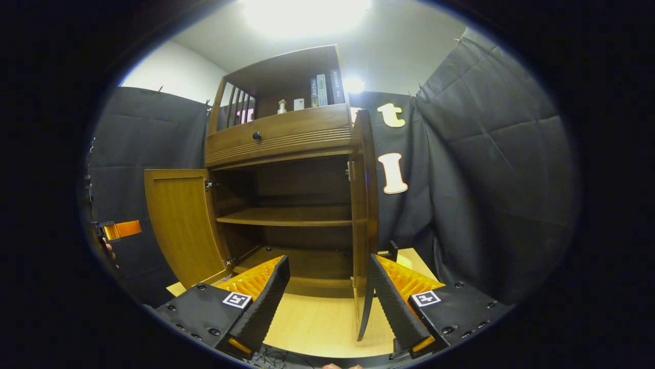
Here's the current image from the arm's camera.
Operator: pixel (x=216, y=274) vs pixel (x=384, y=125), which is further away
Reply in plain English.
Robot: Looking at pixel (x=216, y=274) and pixel (x=384, y=125), the one further back is pixel (x=384, y=125).
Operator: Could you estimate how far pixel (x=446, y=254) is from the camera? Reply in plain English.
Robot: Measured from the camera, pixel (x=446, y=254) is 32.7 inches away.
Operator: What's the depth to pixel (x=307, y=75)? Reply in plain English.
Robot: The camera is separated from pixel (x=307, y=75) by 26.2 inches.
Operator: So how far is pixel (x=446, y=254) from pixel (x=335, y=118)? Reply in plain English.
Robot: Pixel (x=446, y=254) and pixel (x=335, y=118) sit about 45.7 inches from each other.
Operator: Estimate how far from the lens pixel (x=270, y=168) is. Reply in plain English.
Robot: In this image, the depth of pixel (x=270, y=168) is roughly 33.9 inches.
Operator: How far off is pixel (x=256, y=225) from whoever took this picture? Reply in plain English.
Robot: Along the camera's viewing axis, pixel (x=256, y=225) is 34.8 inches out.
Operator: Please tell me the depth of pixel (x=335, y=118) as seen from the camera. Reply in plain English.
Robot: Seen from the camera, pixel (x=335, y=118) lies at a depth of 17.4 inches.
